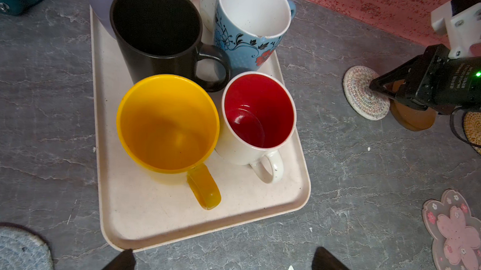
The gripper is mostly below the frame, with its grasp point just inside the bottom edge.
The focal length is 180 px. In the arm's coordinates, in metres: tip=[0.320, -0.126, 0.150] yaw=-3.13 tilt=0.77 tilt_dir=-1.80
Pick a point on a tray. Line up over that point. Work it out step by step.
Tray: at (153, 213)
Where the gripper would land: (197, 232)
Gap right in the image ~ -0.053 m
Gap up in the image ~ 0.020 m
Image right, in the arm's axes = (cos(yaw), sin(yaw)) = (cos(-3.13), sin(-3.13)) = (-1.000, -0.012)
Image up, in the arm's axes = (-sin(yaw), cos(yaw)) = (0.012, -1.000)
Move = gap right * image right + gap up * image up = -0.053 * (-1.000, -0.012) + 0.020 * (0.012, -1.000) = (0.053, -0.019) m
Goal = tip + move = (0.320, -0.126) + (0.053, -0.019) = (0.373, -0.145) m
Length of the move = sqrt(0.053**2 + (-0.019)**2) = 0.056 m
Lined up before moving (within 0.02 m)? 0.056 >= 0.02, so no
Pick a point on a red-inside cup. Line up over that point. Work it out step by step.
Red-inside cup: at (258, 104)
Where the gripper would land: (197, 232)
Gap right in the image ~ 0.074 m
Gap up in the image ~ 0.151 m
Image right, in the arm's axes = (cos(yaw), sin(yaw)) = (cos(-3.13), sin(-3.13)) = (-1.000, -0.012)
Image up, in the arm's axes = (-sin(yaw), cos(yaw)) = (0.012, -1.000)
Move = gap right * image right + gap up * image up = 0.074 * (-1.000, -0.012) + 0.151 * (0.012, -1.000) = (-0.072, -0.152) m
Goal = tip + move = (0.320, -0.126) + (-0.072, -0.152) = (0.248, -0.278) m
Length of the move = sqrt((-0.072)**2 + (-0.152)**2) = 0.168 m
Lined up before moving (within 0.02 m)? 0.168 >= 0.02, so no
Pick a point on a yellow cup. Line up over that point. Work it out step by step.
Yellow cup: at (172, 147)
Where the gripper would land: (197, 232)
Gap right in the image ~ -0.036 m
Gap up in the image ~ 0.097 m
Image right, in the arm's axes = (cos(yaw), sin(yaw)) = (cos(-3.13), sin(-3.13)) = (-1.000, -0.012)
Image up, in the arm's axes = (-sin(yaw), cos(yaw)) = (0.012, -1.000)
Move = gap right * image right + gap up * image up = -0.036 * (-1.000, -0.012) + 0.097 * (0.012, -1.000) = (0.037, -0.097) m
Goal = tip + move = (0.320, -0.126) + (0.037, -0.097) = (0.357, -0.223) m
Length of the move = sqrt(0.037**2 + (-0.097)**2) = 0.104 m
Lined up before moving (within 0.02 m)? 0.104 >= 0.02, so no
